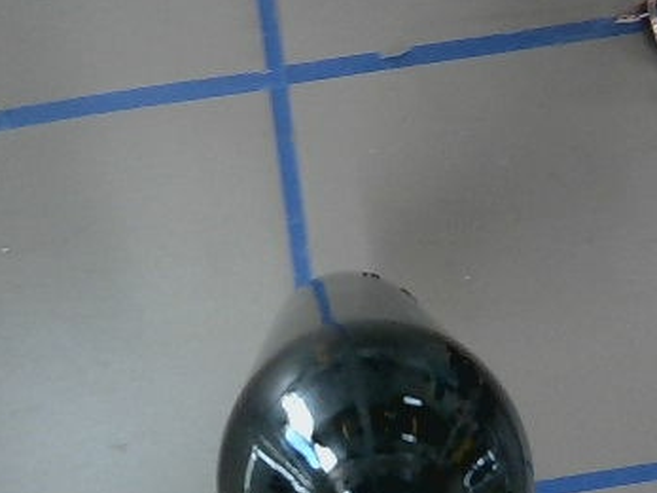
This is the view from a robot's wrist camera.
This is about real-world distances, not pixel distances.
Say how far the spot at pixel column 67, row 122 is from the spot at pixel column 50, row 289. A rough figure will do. I'd say 3 in.
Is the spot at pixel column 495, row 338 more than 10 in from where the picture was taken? yep
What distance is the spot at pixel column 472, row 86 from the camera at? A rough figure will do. Depth: 18 in.
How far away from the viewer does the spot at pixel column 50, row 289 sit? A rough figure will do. 18 in or so.
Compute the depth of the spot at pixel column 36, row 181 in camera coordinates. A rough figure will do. That's 18 in.
